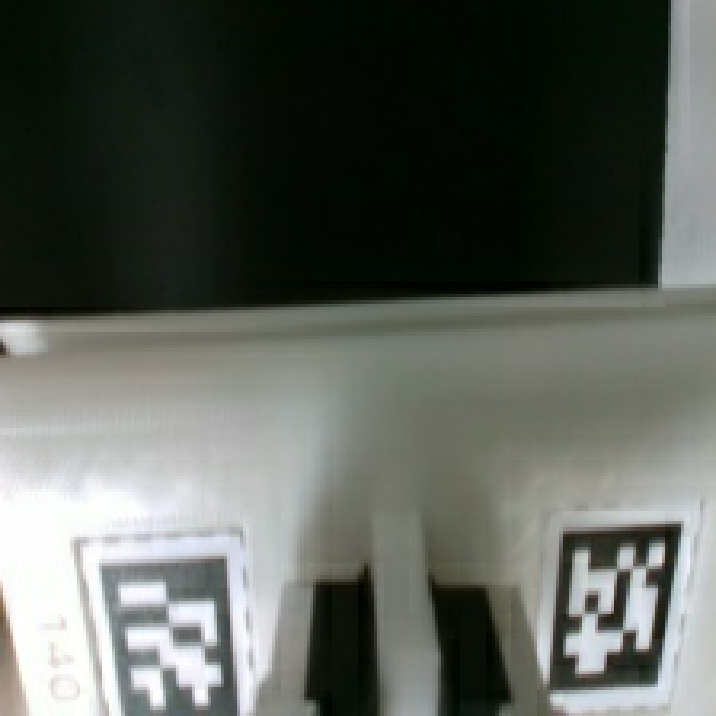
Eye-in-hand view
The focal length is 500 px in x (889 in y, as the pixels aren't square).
the depth at the point at 420,378 (inches)? Format: JSON

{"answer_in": 2.9}

Estimate how far from the lens the point at 541,477 is. [inches] Format: JSON

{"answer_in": 3.0}

For this image, determine the depth of the point at 429,497. [inches] Format: JSON

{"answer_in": 3.0}

